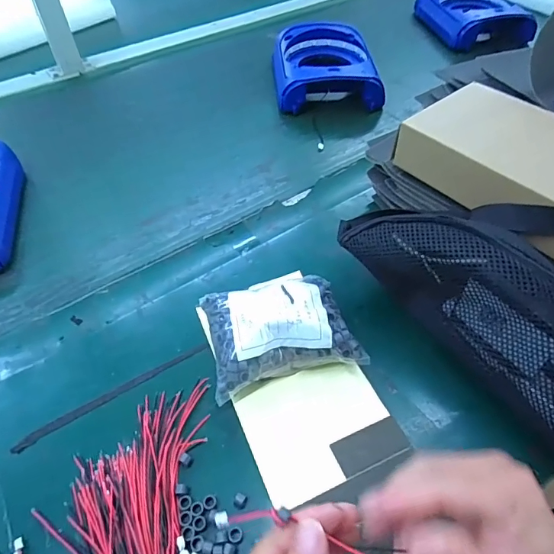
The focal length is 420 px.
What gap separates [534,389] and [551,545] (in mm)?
156

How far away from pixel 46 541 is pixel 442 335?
0.359 m

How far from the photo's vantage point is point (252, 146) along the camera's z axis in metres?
0.651

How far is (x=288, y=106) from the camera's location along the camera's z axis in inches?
26.28

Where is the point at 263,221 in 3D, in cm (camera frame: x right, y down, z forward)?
(-1.7, -6.9, 53.0)

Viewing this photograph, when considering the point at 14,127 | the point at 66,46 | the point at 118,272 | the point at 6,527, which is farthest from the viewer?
the point at 14,127

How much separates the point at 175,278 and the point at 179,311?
0.046 m

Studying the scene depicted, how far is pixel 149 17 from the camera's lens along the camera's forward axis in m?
1.229

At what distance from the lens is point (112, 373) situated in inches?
15.87

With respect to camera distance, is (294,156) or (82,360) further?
(294,156)

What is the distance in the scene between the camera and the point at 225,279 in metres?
0.474

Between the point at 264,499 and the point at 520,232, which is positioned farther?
the point at 520,232

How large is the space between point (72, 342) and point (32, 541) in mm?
173

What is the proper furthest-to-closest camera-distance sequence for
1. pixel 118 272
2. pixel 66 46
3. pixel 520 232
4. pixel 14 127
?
pixel 14 127
pixel 66 46
pixel 118 272
pixel 520 232

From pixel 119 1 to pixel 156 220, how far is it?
0.965 metres

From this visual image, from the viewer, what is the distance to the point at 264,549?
23.7cm

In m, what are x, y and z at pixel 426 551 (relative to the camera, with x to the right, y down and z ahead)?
(0.067, 0.123, 0.191)

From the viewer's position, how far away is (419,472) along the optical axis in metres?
0.234

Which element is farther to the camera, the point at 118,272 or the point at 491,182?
the point at 118,272

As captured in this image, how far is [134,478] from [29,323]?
0.213 metres

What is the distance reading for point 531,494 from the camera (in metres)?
0.212

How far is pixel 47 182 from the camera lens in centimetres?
60.2

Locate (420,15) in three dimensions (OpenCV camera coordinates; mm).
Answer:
(297, -542, 880)
